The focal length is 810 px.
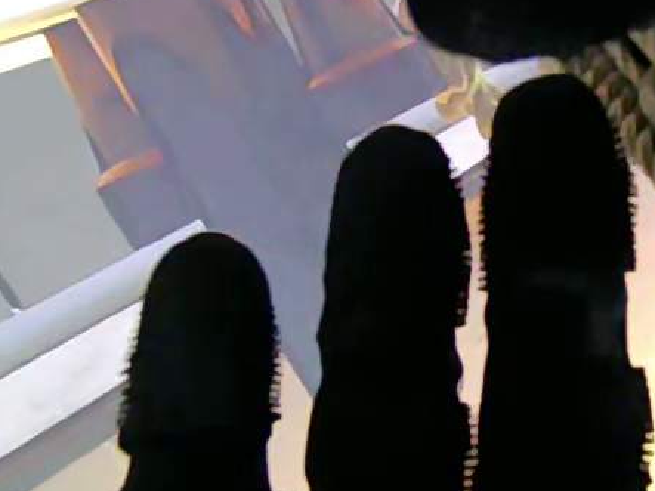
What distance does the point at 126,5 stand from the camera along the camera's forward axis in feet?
1.282

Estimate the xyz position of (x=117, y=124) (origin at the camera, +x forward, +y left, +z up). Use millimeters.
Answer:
(382, 86, 52)

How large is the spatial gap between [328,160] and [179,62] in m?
0.083

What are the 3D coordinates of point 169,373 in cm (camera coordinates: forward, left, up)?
(11.4, 2.0, -1.7)

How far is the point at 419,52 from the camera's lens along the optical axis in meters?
0.462

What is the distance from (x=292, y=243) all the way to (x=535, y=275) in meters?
0.310

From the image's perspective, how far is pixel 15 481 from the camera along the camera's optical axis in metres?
0.345

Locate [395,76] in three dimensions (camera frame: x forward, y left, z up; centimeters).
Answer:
(45.2, -4.0, 9.3)

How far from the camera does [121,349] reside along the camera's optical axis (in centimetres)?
36.8

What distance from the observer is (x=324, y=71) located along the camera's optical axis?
0.433 m

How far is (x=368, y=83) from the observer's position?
445 mm

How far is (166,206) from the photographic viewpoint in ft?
1.265

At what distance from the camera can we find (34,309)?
1.171ft

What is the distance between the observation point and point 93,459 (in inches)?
14.10
